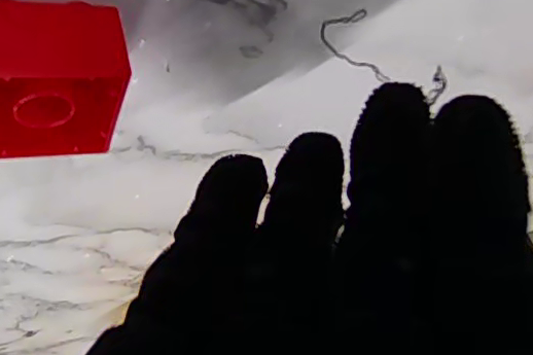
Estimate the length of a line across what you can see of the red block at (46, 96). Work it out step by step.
Physical span ≈ 3.5 cm
Opposite edges: (42, 3), (50, 154)
Span in the image = √((50 − 42)² + (154 − 3)²) = 151 px
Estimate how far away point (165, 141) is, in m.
0.19
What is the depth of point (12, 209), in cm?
19.6
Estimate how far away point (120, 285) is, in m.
0.29
